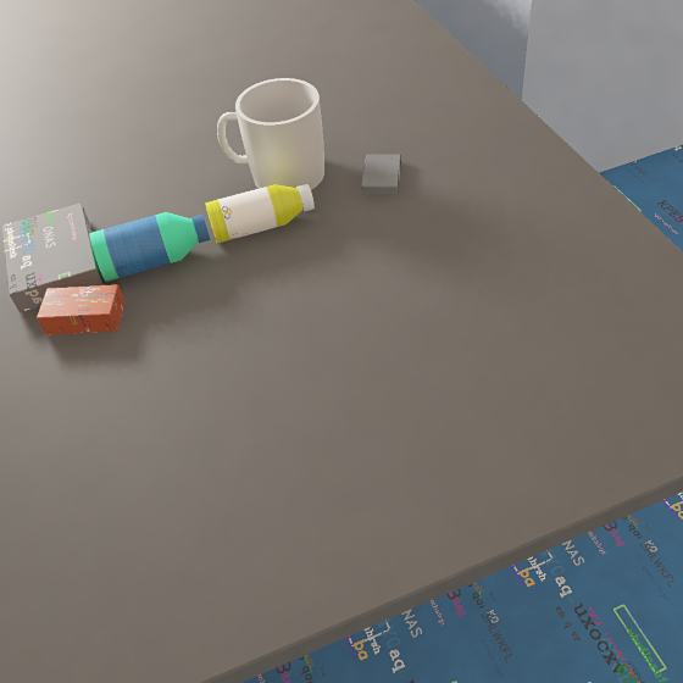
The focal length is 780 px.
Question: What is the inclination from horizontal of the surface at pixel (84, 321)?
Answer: 88 deg.

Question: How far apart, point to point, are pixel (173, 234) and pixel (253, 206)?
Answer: 9.5 centimeters.

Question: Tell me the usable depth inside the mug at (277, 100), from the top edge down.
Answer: 10.1 centimeters.

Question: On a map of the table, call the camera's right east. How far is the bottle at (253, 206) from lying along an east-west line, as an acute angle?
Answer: 18 deg.

